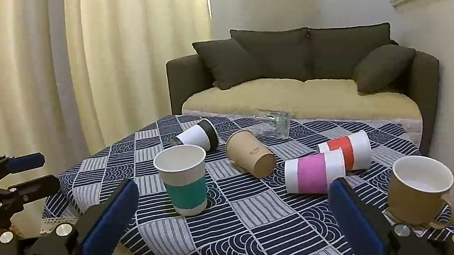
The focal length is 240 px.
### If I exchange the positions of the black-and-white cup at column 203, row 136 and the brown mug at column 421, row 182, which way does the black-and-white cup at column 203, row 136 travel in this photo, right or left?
Right

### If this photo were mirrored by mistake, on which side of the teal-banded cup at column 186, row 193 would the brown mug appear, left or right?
Left

